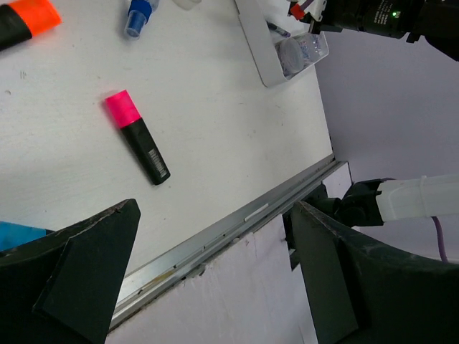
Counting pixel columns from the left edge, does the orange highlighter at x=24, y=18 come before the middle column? Yes.
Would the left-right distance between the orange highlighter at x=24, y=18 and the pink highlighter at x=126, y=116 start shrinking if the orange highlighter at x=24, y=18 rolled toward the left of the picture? No.
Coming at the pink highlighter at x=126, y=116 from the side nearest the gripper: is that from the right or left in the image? Right.
